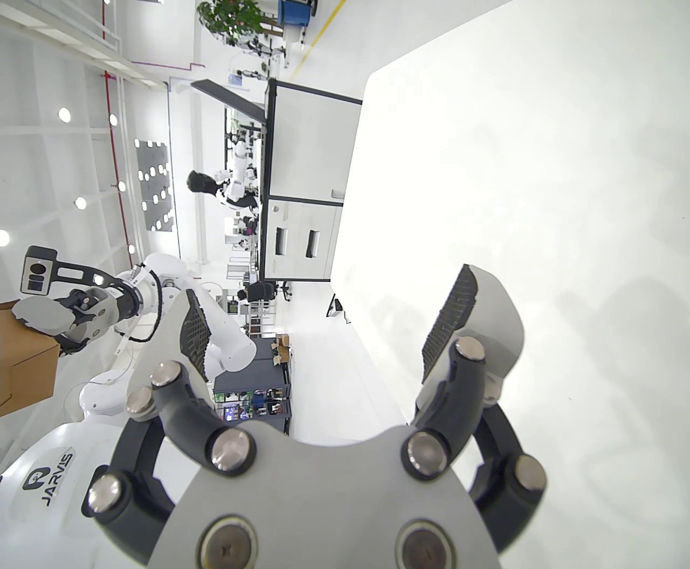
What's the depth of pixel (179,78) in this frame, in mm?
The depth is 5396 mm.
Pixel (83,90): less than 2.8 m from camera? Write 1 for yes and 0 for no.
0
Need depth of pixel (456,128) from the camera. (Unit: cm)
Roughly 34.9 cm.
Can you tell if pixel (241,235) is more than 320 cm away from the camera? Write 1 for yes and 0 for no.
1
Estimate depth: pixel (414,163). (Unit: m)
0.443 m, roughly.
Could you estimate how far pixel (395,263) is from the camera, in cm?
Somewhere near 49.8 cm.
